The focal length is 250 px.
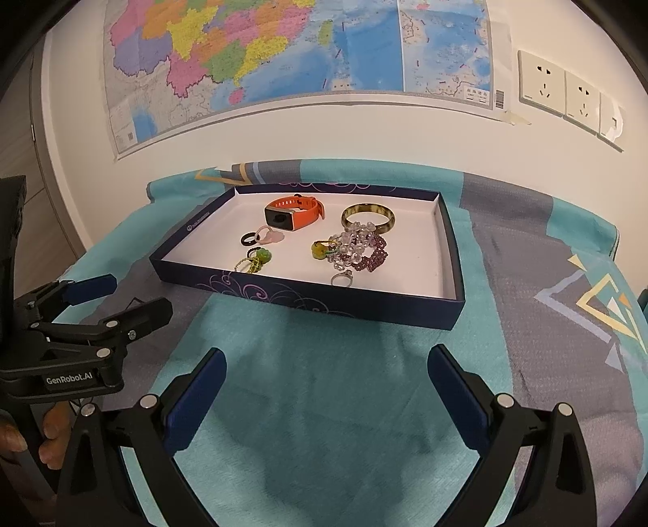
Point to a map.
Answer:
[284,53]

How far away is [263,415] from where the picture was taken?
131mm

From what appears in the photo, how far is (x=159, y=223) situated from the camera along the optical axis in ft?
1.190

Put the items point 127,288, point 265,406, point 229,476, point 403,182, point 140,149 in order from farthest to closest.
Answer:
point 140,149 → point 403,182 → point 127,288 → point 265,406 → point 229,476

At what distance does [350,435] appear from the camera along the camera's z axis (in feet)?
0.389

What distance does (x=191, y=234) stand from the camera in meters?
0.274

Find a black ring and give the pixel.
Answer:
[248,238]

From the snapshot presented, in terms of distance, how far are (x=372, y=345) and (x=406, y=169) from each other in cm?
27.7

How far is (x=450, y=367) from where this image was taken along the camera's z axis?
0.087m

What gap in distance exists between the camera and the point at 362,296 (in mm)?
163

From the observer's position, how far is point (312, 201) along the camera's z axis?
11.78 inches

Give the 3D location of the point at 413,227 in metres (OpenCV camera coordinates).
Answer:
(0.100, -0.060, 0.266)

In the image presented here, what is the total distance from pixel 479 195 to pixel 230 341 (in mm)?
370

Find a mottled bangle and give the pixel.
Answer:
(367,217)

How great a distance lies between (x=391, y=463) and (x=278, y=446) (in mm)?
63

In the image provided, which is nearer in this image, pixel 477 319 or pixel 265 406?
pixel 265 406

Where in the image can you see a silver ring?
(341,279)

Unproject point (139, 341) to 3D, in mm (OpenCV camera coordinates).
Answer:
(-170, 56, 175)

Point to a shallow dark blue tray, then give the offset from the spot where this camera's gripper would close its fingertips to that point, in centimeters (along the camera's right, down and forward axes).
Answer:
[308, 302], offset (-1.4, -2.0, 5.5)

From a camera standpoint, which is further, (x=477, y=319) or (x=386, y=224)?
(x=386, y=224)

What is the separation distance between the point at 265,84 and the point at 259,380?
1.365 ft

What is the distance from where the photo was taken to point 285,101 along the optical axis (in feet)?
1.045

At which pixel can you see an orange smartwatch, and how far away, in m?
(294, 213), 0.264 m
